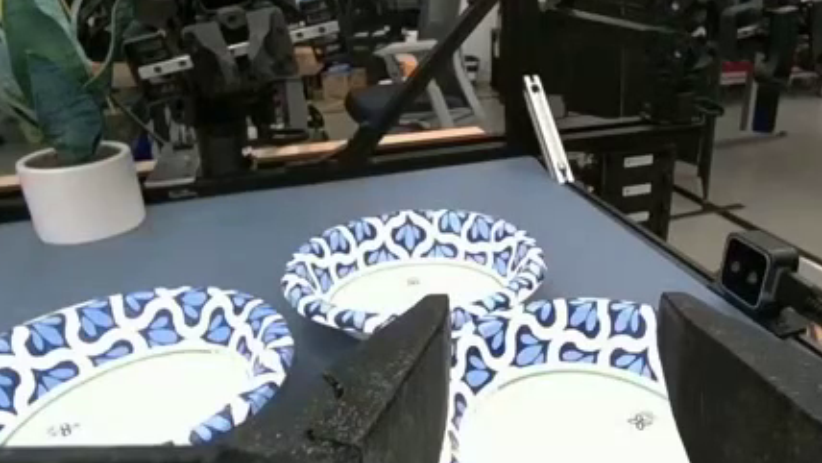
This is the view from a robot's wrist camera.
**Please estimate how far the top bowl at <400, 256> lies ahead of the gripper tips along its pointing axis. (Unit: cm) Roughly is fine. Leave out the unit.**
40

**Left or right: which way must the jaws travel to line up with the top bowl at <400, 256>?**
left

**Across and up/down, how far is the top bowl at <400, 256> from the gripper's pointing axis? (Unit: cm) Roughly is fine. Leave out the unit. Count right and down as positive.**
(-10, 17)

